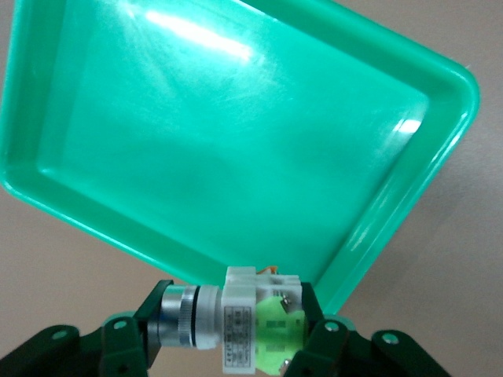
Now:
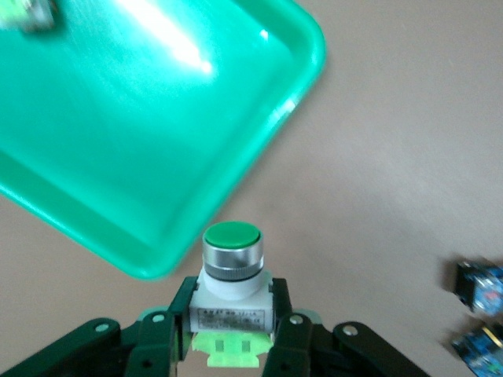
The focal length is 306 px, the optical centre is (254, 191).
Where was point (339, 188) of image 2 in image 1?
[494, 222]
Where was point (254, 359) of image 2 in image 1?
moved
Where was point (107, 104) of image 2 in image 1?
[248, 180]
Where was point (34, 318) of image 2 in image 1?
[202, 367]
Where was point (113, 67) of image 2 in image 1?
[251, 146]
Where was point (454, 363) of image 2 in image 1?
out of view
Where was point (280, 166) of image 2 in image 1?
[425, 210]
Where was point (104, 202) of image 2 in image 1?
[254, 265]
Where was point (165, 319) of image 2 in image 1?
on the gripper
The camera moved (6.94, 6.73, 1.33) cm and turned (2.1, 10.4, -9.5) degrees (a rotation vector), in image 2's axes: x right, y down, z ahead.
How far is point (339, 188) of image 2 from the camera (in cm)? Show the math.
In image 1: (494, 222)
Lens distortion: small
Corrected for the turn = (494, 222) rotated by (-2.1, -10.4, 9.5) degrees = (408, 260)
Shift in y = 260 − 188 = 72 px
Pixels from centre = 260 − 191 = 69 px
Depth = (focal length × move down − pixels from centre × move ahead) ÷ shift = (306 × 6.73 − 69 × 1.33) ÷ 72 = (2059.38 − 91.77) ÷ 72 = 1967.61 ÷ 72 = 27.3 cm
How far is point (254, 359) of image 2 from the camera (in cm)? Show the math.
In image 1: it moved, so can't triangulate
Depth ≈ 14.2 cm
